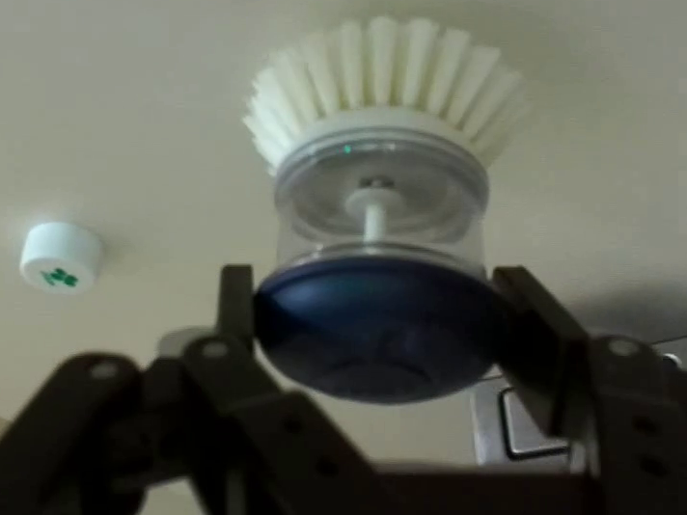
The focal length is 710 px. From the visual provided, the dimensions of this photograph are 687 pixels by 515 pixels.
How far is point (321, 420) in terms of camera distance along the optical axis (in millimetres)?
97

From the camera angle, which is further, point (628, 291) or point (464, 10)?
point (628, 291)

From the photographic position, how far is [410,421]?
420 mm

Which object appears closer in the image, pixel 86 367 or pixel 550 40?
pixel 86 367

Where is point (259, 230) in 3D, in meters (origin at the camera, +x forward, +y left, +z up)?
(0.267, 0.032, 0.010)

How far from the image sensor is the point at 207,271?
0.292 m

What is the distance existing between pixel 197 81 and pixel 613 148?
13.0 centimetres

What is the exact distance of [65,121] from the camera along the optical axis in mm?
216

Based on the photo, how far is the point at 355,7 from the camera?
0.184 meters

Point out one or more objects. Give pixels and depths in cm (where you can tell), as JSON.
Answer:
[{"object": "small white lid", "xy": [61, 257], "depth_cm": 26.0}, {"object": "brush", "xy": [381, 201], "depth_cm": 16.1}, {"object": "metal fitting", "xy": [523, 424]}]

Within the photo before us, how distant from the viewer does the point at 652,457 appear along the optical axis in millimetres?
96

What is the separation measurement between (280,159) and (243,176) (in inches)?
2.28

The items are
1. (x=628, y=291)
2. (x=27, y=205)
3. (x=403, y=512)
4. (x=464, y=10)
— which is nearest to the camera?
(x=403, y=512)

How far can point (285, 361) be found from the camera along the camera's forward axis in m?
0.155

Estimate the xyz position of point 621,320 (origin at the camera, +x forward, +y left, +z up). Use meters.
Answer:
(0.324, -0.118, -0.027)

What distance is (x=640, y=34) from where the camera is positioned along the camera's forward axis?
19.5 cm

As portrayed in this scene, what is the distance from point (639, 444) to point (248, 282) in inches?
3.16

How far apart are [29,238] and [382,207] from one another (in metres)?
0.168
